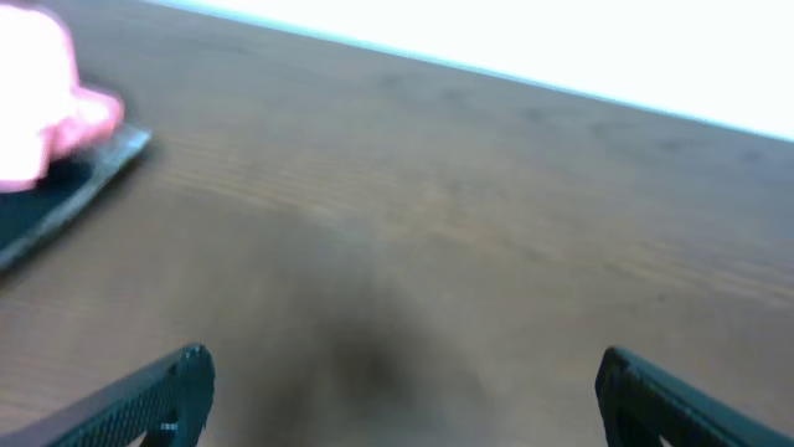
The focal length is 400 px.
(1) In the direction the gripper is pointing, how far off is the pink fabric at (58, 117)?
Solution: 16.9 cm
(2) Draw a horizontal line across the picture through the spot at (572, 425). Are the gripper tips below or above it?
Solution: above
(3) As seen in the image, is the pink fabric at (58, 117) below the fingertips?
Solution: no
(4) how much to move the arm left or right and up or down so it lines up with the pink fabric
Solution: left by 20.2 cm; up by 2.5 cm
